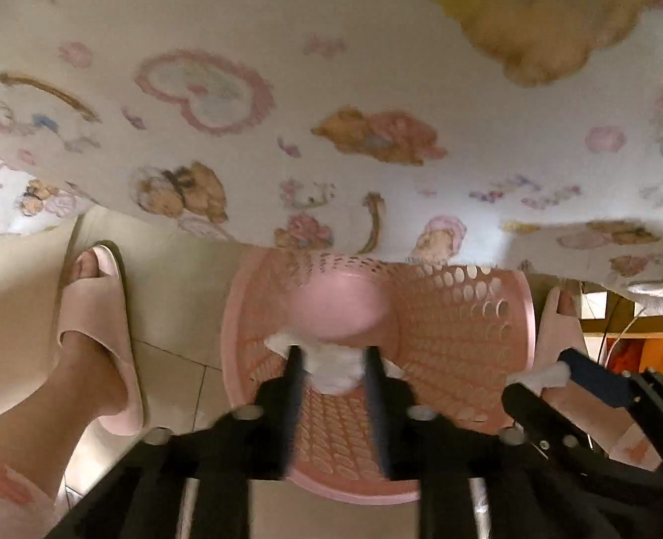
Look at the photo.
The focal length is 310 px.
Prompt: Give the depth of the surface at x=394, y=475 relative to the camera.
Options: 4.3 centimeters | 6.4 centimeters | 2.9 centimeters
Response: 6.4 centimeters

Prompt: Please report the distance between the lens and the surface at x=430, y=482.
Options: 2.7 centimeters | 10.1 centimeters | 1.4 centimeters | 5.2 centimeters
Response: 5.2 centimeters

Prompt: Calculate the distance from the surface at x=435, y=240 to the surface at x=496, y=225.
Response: 2.7 centimeters

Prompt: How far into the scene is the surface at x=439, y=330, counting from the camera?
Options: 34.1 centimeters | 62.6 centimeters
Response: 34.1 centimeters

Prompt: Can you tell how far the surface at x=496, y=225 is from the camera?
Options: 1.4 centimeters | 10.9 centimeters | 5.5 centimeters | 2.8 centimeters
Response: 10.9 centimeters

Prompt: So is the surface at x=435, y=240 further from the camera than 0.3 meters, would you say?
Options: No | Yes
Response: No

